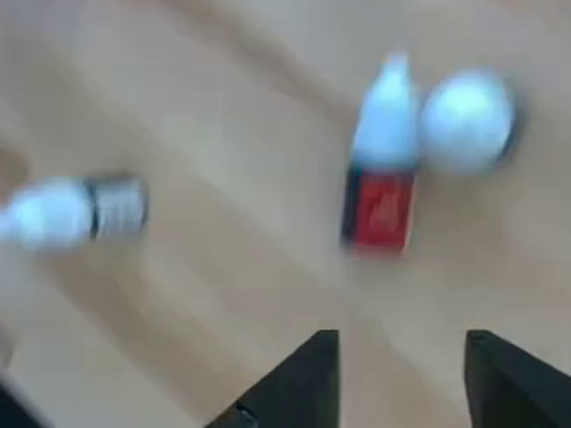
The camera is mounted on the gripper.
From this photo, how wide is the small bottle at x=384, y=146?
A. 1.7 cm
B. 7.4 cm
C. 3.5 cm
A
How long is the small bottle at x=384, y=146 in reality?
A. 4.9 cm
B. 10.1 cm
A
